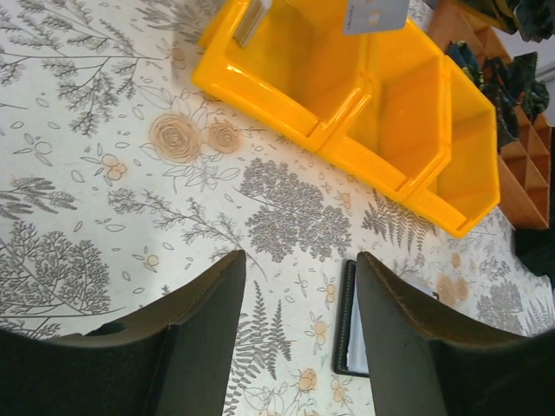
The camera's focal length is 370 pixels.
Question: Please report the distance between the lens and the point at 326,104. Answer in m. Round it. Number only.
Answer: 0.33

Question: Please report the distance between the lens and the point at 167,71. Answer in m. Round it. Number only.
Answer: 0.30

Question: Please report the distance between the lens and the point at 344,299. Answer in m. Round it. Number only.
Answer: 0.35

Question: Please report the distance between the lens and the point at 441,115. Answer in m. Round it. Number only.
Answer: 0.39

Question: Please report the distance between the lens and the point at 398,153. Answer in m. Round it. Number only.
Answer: 0.41

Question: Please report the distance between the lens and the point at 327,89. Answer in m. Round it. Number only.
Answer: 0.34

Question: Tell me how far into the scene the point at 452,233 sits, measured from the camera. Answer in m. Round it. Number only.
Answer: 0.44

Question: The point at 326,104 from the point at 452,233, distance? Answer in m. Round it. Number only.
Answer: 0.24

